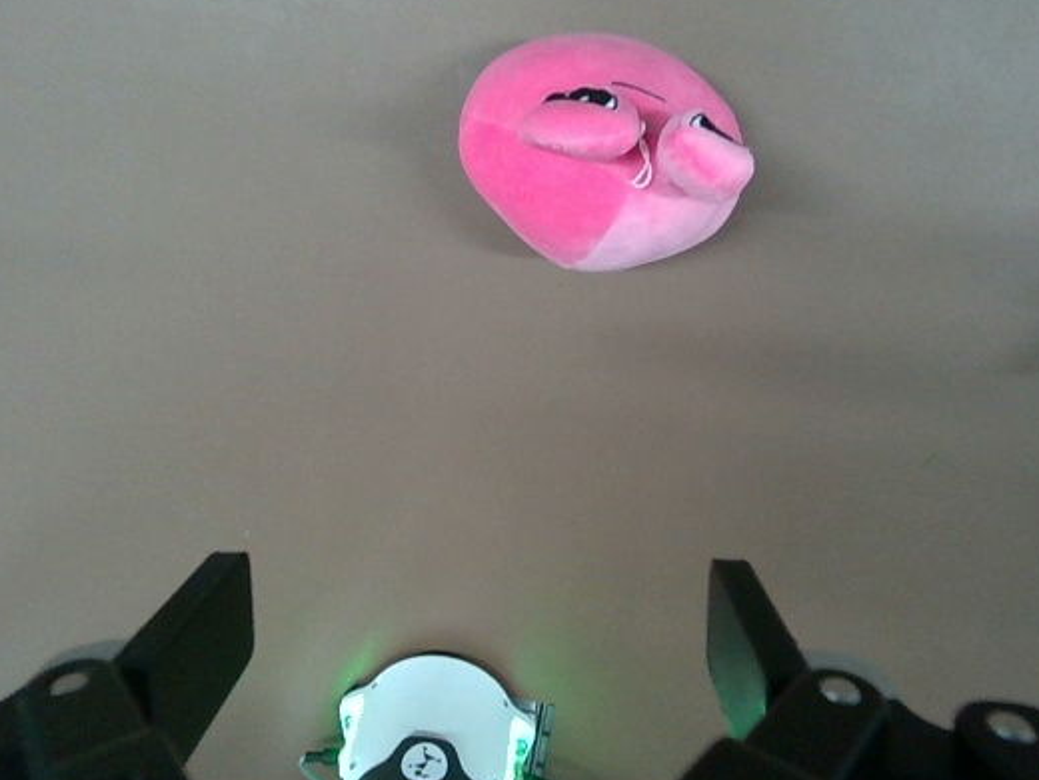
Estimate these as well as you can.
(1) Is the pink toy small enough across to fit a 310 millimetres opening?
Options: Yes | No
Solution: Yes
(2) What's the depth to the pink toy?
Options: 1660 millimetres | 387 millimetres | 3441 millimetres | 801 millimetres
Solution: 387 millimetres
